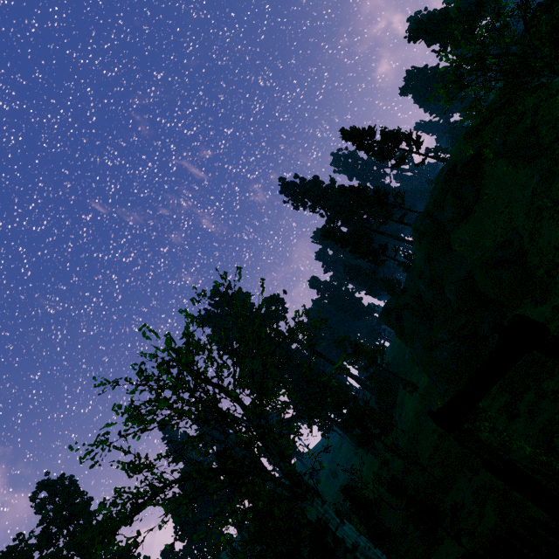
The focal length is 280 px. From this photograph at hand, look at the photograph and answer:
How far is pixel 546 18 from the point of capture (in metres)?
24.8

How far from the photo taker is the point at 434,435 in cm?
2964

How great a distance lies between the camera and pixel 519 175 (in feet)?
81.7

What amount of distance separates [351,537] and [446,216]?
3156cm

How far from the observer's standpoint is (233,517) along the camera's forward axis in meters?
12.2

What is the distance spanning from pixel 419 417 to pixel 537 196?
29285 millimetres

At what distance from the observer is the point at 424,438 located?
105 feet

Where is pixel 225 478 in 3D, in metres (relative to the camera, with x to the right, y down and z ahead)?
(-1.98, 7.31, 10.29)

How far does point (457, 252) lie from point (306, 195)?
41476 mm

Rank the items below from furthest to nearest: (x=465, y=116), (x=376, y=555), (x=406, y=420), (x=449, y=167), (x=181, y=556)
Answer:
(x=181, y=556), (x=406, y=420), (x=449, y=167), (x=465, y=116), (x=376, y=555)

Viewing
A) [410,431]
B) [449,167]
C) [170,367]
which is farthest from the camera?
[410,431]

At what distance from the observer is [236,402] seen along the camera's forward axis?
13656 mm

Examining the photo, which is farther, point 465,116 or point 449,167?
point 449,167

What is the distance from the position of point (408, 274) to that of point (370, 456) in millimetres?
47138

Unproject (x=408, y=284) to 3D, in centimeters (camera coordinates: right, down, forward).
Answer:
(1958, 73, 4247)

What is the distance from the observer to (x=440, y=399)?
3312 cm

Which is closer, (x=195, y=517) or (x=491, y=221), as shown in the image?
(x=491, y=221)

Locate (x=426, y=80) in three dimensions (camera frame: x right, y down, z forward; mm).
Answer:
(41993, -56697, 79750)

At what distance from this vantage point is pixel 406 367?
59.9 meters

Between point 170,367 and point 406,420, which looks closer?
point 170,367

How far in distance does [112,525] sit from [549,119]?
3865cm

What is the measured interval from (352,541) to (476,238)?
99.8 feet

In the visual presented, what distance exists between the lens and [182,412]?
30.3 feet
